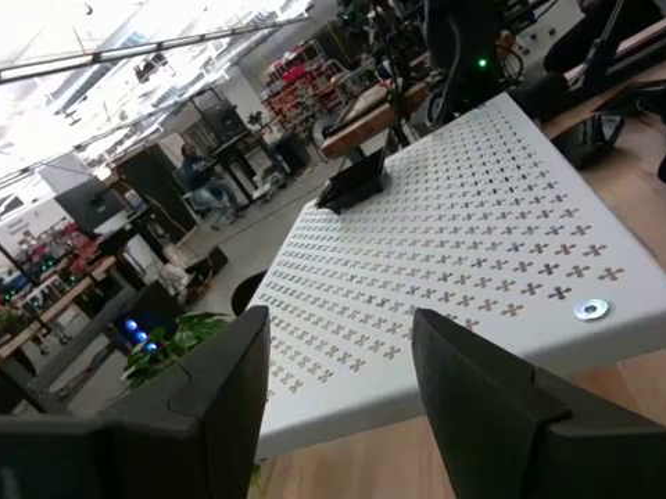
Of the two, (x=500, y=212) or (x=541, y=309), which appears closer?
(x=541, y=309)

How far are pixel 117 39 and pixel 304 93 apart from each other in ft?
5.760

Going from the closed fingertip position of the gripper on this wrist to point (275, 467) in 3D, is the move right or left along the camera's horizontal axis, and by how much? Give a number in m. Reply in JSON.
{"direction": "left", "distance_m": 0.054}

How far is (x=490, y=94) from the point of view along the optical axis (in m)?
0.502

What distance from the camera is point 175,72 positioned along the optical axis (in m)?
4.266

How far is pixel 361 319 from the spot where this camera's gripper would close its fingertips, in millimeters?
153

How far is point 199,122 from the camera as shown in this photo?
173.22 inches

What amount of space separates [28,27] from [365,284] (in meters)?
4.087

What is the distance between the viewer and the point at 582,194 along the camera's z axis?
21.9cm

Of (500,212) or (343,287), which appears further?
(343,287)

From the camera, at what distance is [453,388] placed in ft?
0.281

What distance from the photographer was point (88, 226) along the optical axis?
336.8 centimetres

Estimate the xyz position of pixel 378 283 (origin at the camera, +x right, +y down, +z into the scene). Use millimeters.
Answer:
(27, 21, 279)

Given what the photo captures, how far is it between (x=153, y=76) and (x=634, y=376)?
4.701m

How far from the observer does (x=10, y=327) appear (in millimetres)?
2728

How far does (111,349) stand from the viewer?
3163 mm

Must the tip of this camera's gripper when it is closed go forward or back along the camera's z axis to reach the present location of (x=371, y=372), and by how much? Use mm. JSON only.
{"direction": "forward", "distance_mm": 107}

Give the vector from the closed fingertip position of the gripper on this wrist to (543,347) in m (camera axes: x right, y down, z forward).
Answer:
(0.072, 0.015, 0.056)

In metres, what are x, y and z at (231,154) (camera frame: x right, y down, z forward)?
(-1.039, -0.960, 4.502)

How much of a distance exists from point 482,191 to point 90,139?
450.4 centimetres

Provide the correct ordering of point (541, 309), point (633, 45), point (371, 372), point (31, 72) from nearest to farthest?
point (541, 309) < point (371, 372) < point (633, 45) < point (31, 72)

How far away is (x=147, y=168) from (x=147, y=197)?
274 millimetres

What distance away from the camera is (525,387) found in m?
0.069

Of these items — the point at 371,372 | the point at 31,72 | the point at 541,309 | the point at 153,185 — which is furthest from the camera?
the point at 153,185

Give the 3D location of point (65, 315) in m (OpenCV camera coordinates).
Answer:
(-1.851, 0.457, 2.986)

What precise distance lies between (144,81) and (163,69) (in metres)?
0.204

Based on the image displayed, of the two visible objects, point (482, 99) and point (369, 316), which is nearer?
point (369, 316)
